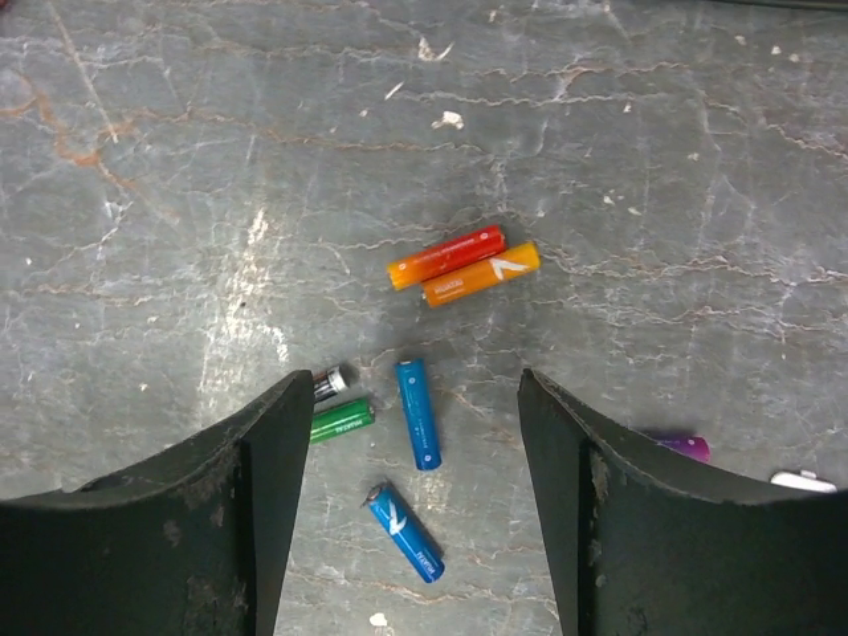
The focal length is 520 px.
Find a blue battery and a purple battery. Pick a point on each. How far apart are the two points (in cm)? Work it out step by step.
Blue battery: pixel (390, 510), depth ≈ 19.9 cm
Purple battery: pixel (690, 443), depth ≈ 19.6 cm
Gap in the image plane ≈ 11.8 cm
Depth gap = 19.9 - 19.6 = 0.3 cm
Distance = √(gap in the image plane² + depth gap²) = √(11.8² + 0.3²) = 11.8 cm
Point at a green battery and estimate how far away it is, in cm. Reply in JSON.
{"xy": [351, 416], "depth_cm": 19.2}
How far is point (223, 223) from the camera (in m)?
0.19
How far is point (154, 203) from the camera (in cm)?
19.0
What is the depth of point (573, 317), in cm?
19.7
